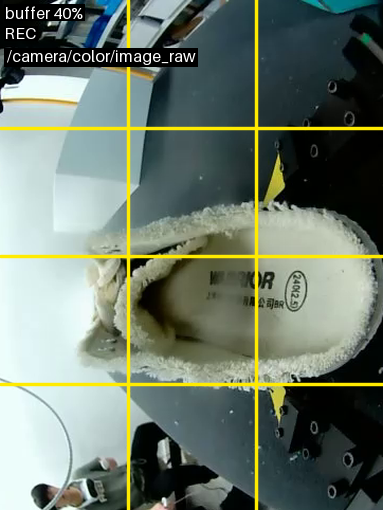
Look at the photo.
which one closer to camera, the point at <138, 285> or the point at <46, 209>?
The point at <138, 285> is closer to the camera.
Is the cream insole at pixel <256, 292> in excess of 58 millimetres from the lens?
Yes
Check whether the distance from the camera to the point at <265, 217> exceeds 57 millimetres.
Yes
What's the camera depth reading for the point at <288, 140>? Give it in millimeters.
Looks like 73 millimetres.
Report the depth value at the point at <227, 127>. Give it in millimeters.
That's 180 millimetres.
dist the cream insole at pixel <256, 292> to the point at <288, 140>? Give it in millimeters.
They're about 73 millimetres apart.
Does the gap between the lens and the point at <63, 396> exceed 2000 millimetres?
No
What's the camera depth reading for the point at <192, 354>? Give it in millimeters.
The point at <192, 354> sits about 104 millimetres away.
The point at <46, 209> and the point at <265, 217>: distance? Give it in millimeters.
Roughly 1652 millimetres.
